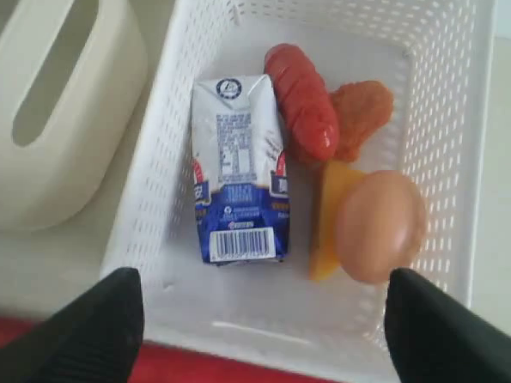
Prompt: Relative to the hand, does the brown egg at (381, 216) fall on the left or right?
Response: Right.

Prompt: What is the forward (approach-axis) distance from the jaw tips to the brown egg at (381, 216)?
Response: 7.4 cm.

